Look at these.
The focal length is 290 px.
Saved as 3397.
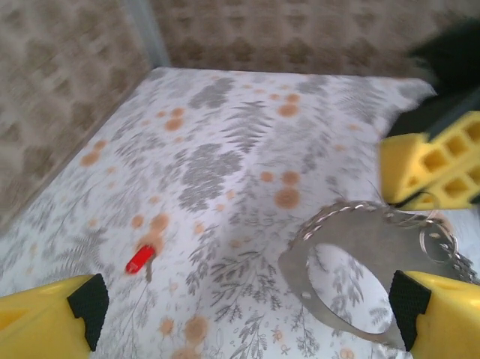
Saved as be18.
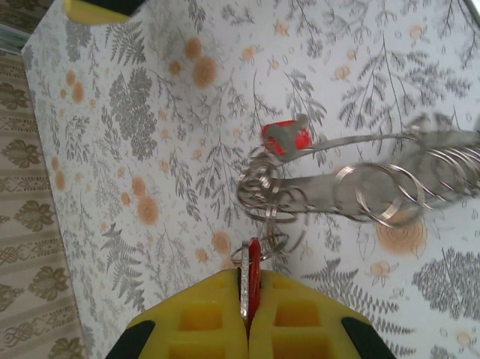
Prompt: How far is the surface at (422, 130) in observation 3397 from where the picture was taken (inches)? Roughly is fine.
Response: 6 inches

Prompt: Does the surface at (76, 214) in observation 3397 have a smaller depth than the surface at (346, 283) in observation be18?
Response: no

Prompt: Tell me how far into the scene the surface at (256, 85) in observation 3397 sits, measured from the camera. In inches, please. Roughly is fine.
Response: 26 inches

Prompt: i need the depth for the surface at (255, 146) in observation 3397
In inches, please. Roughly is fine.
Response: 21 inches

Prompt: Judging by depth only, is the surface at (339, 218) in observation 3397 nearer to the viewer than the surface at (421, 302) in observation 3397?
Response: no

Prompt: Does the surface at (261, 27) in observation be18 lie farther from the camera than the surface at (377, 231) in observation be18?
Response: yes

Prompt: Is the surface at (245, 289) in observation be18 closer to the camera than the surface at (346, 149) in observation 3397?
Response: yes

